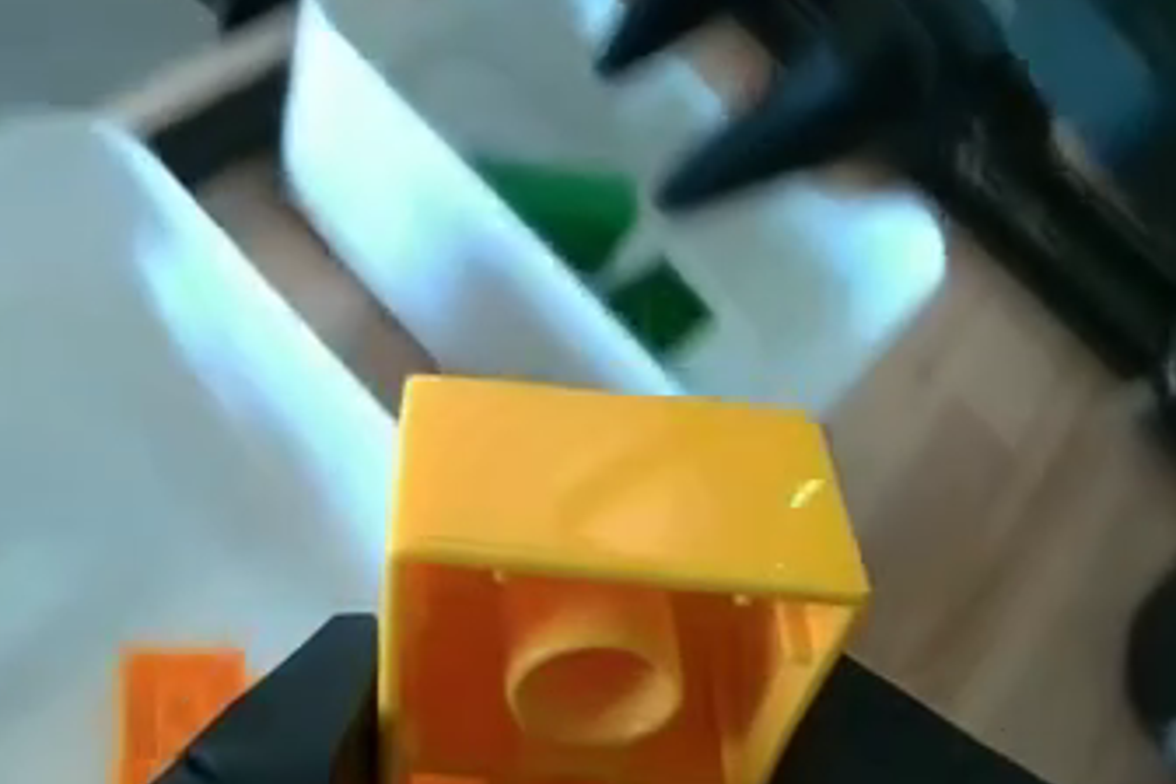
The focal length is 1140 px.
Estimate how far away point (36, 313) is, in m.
0.320
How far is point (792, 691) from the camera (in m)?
0.077
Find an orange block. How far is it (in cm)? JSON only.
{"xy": [180, 687], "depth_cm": 27.7}
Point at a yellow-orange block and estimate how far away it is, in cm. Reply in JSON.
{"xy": [624, 558], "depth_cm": 7.2}
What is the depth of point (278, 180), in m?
0.391
